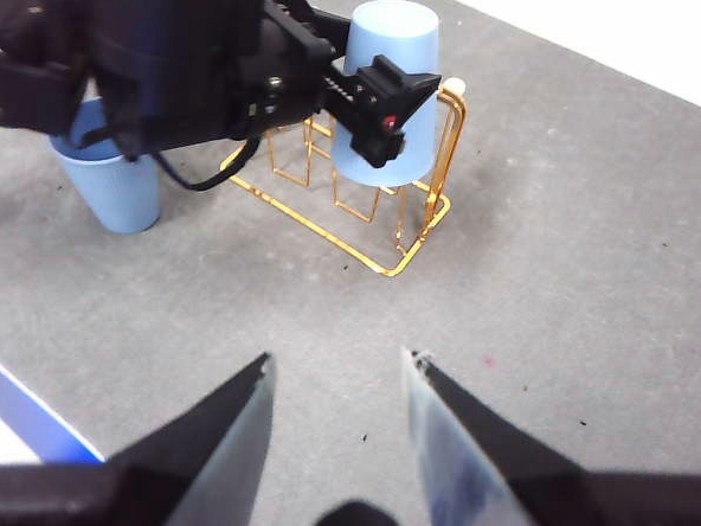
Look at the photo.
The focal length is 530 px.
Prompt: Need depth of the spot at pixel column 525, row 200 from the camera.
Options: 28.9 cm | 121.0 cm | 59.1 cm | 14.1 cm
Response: 59.1 cm

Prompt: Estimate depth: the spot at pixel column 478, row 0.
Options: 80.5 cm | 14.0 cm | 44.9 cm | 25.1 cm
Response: 80.5 cm

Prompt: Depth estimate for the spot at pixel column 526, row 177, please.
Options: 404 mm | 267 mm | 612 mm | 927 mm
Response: 612 mm

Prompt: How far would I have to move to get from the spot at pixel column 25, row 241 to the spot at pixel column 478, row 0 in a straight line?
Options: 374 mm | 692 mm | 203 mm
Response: 692 mm

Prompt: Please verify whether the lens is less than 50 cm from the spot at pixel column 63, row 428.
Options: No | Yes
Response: Yes

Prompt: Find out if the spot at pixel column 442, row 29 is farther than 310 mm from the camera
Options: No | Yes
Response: Yes

